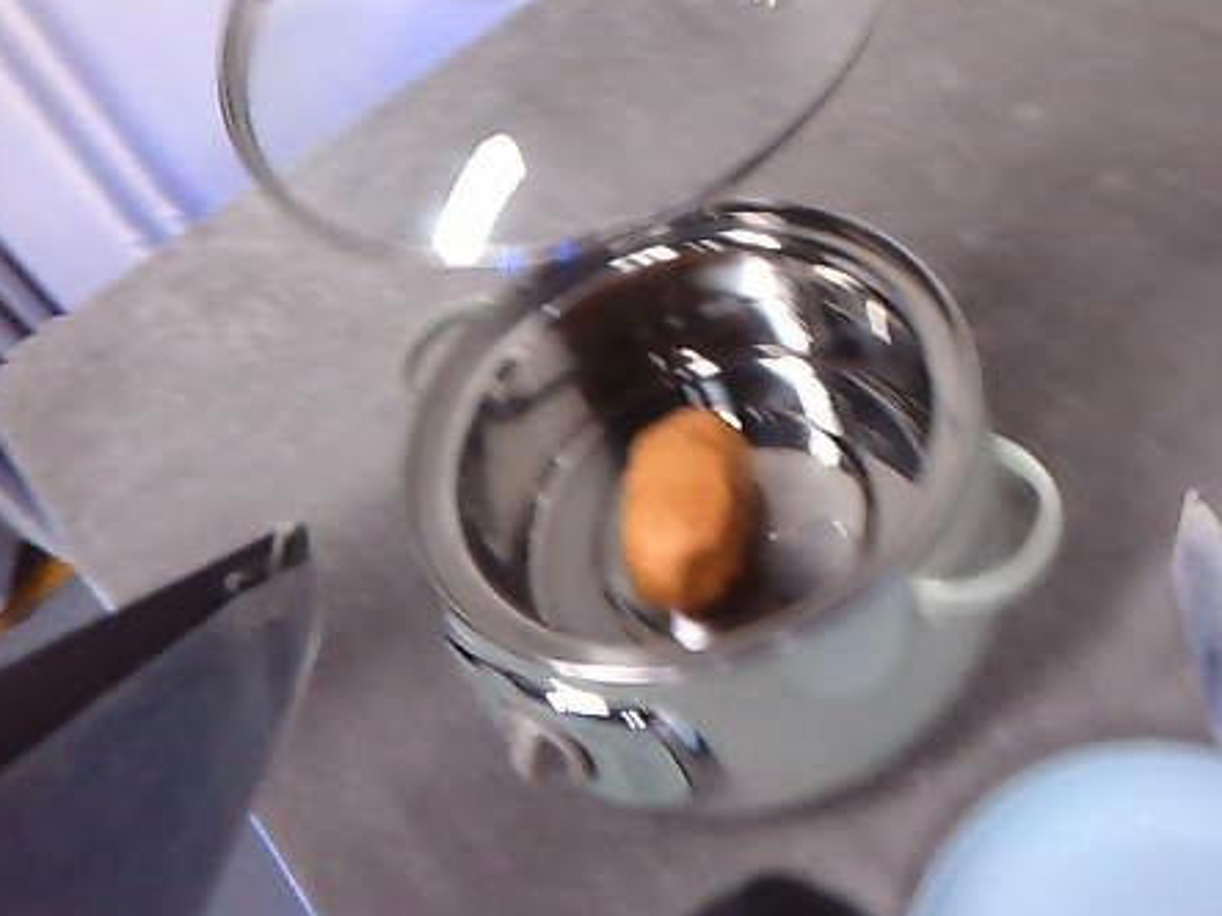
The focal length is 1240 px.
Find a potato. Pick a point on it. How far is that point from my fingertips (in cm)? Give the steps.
Where the fingertips would meet: at (757, 559), depth ~ 13.4 cm
Potato: at (688, 509), depth ~ 50.5 cm
Forward = object depth - fingertip depth = 50.5 - 13.4 = 37.1 cm
Right of the fingertips ~ -2.9 cm
Down from the fingertips ~ 5.2 cm
Distance = sqrt(forward**2 + right**2 + down**2) = sqrt(37.1**2 + (-2.9)**2 + 5.2**2) = 37.6 cm
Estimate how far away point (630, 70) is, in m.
0.896
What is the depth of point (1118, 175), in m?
0.724
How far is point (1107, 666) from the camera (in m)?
0.533
